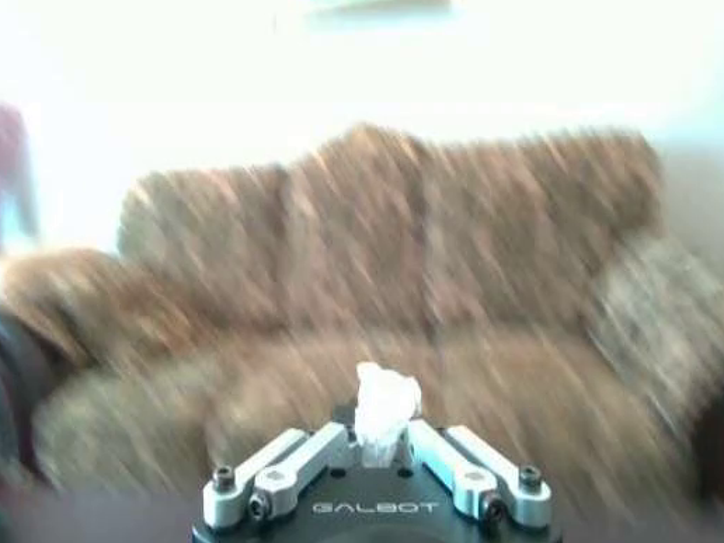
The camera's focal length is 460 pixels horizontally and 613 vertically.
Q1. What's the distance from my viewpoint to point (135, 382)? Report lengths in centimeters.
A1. 132.2

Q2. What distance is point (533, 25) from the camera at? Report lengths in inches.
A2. 71.7

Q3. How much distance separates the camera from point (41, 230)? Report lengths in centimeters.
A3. 223.5

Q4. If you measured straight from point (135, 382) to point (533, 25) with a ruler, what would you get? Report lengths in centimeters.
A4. 173.4

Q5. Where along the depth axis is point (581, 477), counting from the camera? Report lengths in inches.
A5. 39.7

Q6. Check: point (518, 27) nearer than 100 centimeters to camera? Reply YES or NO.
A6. NO

